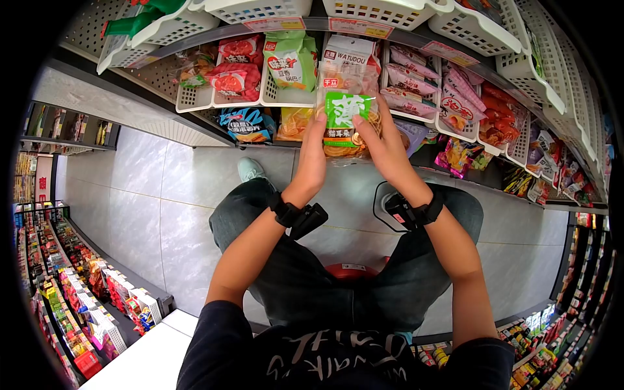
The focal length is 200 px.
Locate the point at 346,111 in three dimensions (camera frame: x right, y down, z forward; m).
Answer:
(0.032, -0.129, 0.245)

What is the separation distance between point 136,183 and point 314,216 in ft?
4.61

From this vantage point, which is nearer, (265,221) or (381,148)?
(381,148)

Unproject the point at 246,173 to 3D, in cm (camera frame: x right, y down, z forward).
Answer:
(-32.0, -14.6, 78.9)

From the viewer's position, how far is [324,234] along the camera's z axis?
2.927 ft

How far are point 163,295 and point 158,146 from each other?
95.3cm

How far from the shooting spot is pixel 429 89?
0.30 meters

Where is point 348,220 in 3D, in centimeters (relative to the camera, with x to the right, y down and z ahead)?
(11.6, 5.4, 89.4)

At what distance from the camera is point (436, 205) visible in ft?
0.87

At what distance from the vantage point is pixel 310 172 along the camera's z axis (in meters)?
0.26

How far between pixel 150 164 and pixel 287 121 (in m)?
1.01

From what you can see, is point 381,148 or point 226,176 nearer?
point 381,148

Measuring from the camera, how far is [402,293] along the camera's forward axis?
15.85 inches

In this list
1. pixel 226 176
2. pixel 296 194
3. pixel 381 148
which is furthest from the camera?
pixel 226 176

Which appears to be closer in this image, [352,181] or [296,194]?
[296,194]

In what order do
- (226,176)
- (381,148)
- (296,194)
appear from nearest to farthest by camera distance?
(381,148) → (296,194) → (226,176)

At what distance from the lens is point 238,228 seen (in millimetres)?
341

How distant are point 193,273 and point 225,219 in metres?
0.91

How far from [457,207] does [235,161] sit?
903mm

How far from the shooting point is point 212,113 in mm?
544

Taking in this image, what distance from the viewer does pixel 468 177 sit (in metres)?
0.69

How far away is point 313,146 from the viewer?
248 millimetres

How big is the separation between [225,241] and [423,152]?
0.74 metres
